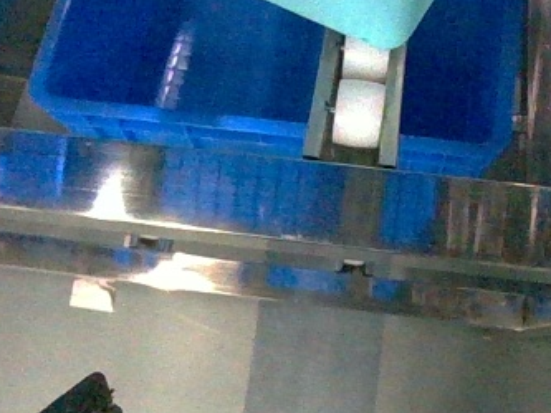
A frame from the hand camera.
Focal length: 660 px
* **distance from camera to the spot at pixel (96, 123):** 62 cm
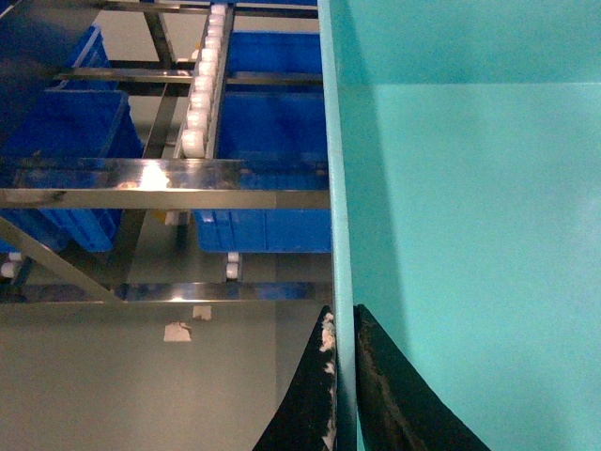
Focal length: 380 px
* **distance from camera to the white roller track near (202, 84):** 48 cm
